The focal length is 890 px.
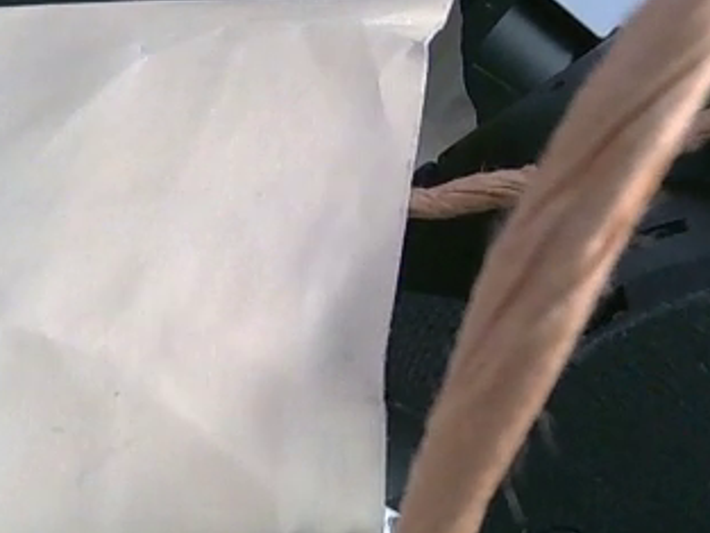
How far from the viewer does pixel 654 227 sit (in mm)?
90

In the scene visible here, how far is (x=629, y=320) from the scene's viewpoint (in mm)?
78

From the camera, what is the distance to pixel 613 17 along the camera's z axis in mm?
351

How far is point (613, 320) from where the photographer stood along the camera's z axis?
8.0 centimetres

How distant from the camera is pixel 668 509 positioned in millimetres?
84

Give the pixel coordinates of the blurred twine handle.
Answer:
(584,153)
